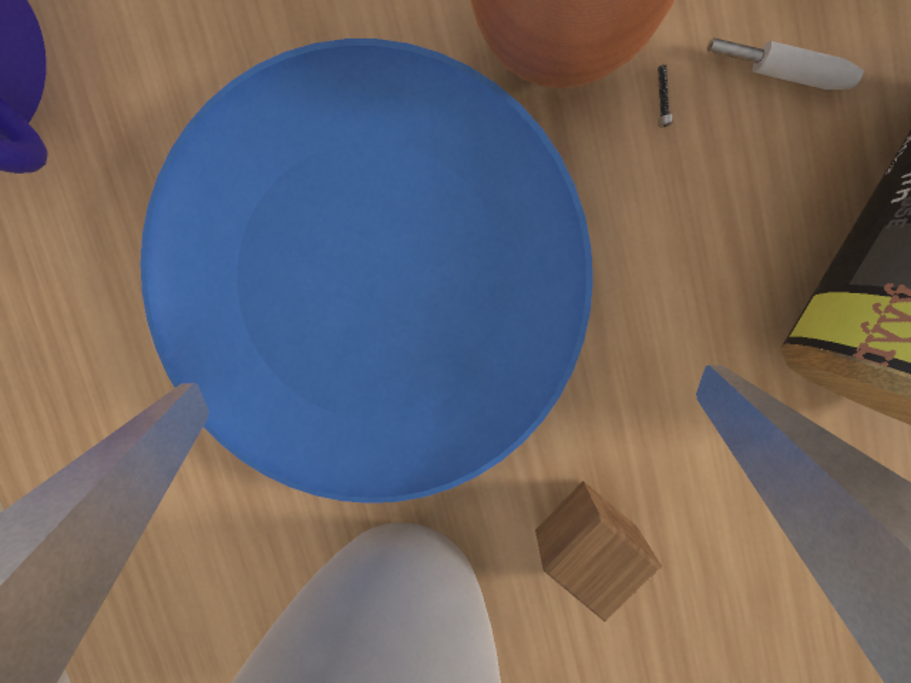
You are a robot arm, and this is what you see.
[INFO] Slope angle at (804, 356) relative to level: 87 deg
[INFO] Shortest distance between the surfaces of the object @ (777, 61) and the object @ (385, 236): 64 millimeters
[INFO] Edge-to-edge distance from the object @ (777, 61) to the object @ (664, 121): 13 millimeters
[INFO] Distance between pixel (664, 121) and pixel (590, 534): 145 millimeters
